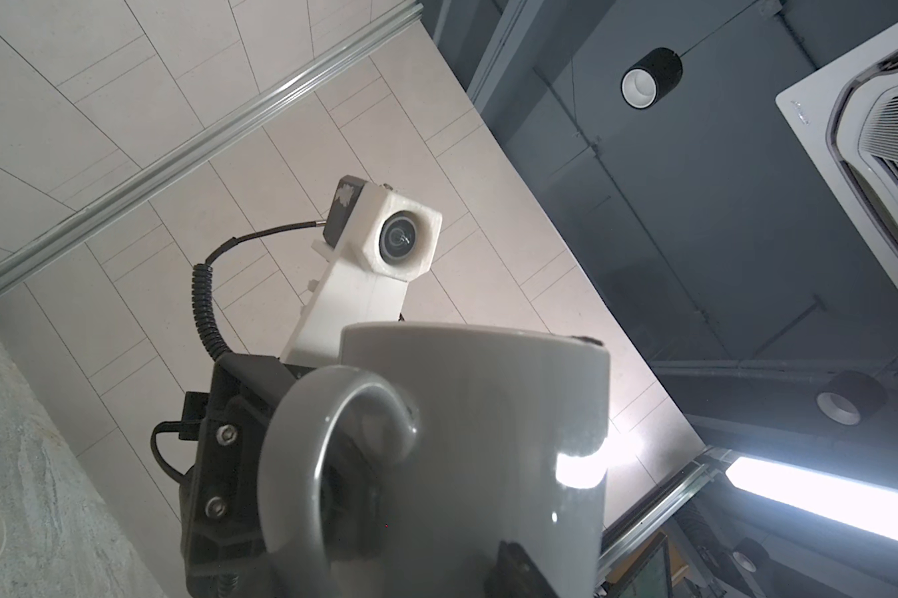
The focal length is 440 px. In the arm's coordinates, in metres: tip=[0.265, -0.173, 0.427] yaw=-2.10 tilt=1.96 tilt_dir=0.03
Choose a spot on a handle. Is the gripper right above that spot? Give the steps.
Handle: pixel (300, 442)
Spot straight below the gripper: (386, 571)
Error right in the image ~ -0.030 m
Error up in the image ~ -0.016 m (measured in the arm's xy plane; from this camera angle, the point appears above the landing spot)
Image right, in the arm's axes = (cos(yaw), sin(yaw)) = (cos(-2.10), sin(-2.10)) = (-0.505, -0.863)
Image up, in the arm's axes = (-sin(yaw), cos(yaw)) = (0.863, -0.505)
Move = error right * image right + error up * image up = -0.030 * (-0.505, -0.863) + (-0.016) * (0.863, -0.505) = (0.001, 0.034) m
Target = tip + move = (0.265, -0.173) + (0.001, 0.034) = (0.266, -0.139) m
Distance to move = sqrt(0.001**2 + 0.034**2) = 0.034 m
Lined up (within 0.02 m)? 0.034 >= 0.02, so no
